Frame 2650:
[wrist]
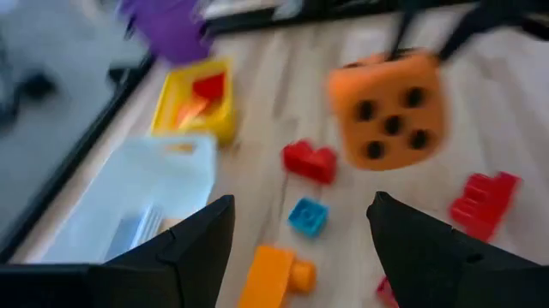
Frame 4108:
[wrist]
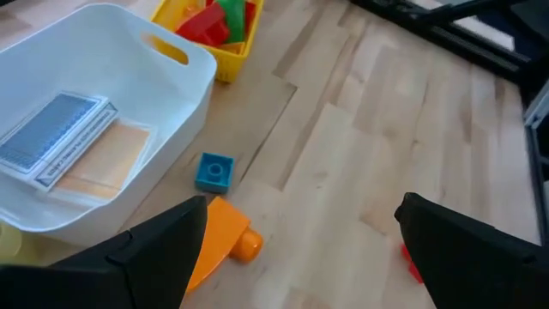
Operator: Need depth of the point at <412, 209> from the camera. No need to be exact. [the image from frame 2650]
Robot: 0.09m
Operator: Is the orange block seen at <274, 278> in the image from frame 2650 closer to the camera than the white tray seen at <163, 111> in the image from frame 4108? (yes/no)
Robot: Yes
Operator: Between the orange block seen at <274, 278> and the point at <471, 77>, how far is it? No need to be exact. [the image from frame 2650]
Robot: 0.38m
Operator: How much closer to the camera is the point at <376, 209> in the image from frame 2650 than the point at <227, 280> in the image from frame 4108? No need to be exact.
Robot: 0.14m
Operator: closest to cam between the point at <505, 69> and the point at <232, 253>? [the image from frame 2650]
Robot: The point at <232, 253>
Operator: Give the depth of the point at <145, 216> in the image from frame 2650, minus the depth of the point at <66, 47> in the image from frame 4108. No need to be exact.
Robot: 0.05m
